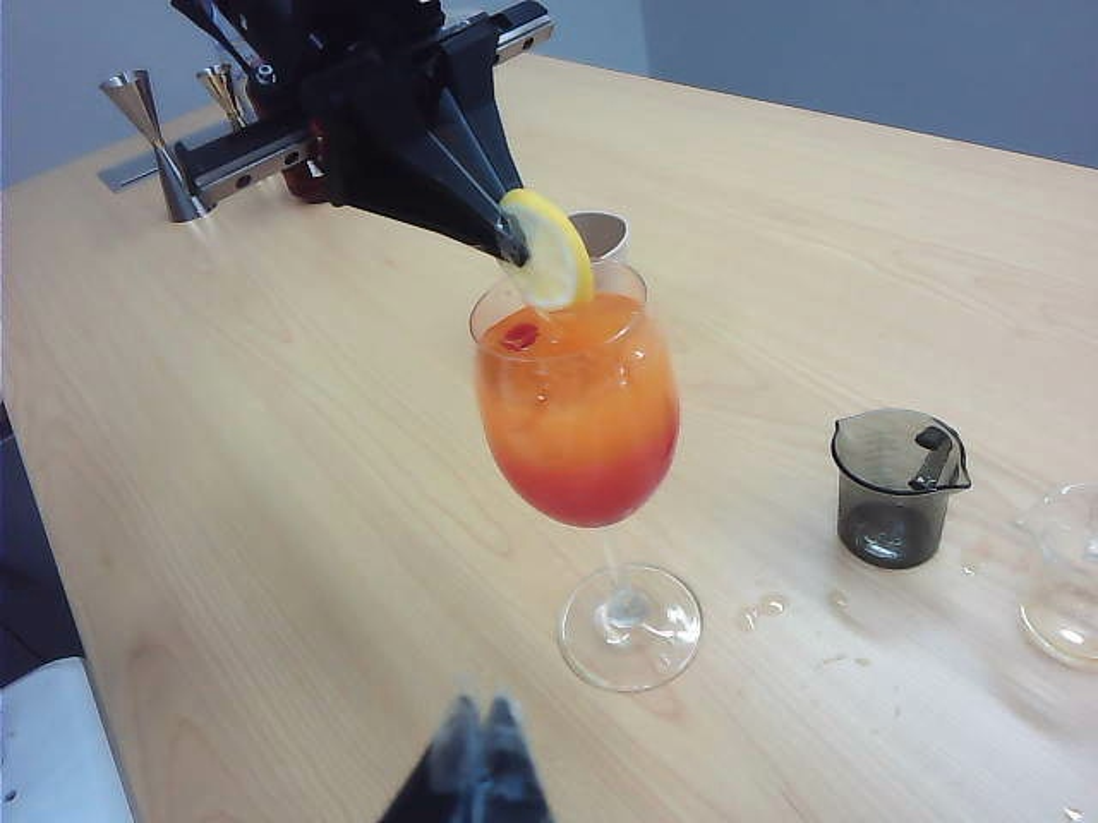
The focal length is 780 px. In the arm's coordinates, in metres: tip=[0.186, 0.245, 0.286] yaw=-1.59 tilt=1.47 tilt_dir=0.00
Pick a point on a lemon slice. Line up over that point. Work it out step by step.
Lemon slice: at (555, 282)
Spot straight below the gripper: below the image
Error right in the image ≈ -0.006 m
Error up in the image ≈ 0.207 m
Image right, in the arm's axes = (cos(yaw), sin(yaw)) = (cos(-1.59), sin(-1.59)) = (-0.019, -1.000)
Image up, in the arm's axes = (-sin(yaw), cos(yaw)) = (1.000, -0.019)
Move = error right × image right + error up × image up = -0.006 × (-0.019, -1.000) + 0.207 × (1.000, -0.019) = (0.207, 0.002) m
Goal = tip + move = (0.186, 0.245) + (0.207, 0.002) = (0.393, 0.247) m
Distance to move = √(0.207² + 0.002²) = 0.207 m
Lined up to begin with (within 0.02 m)? 0.207 ≥ 0.02, so no
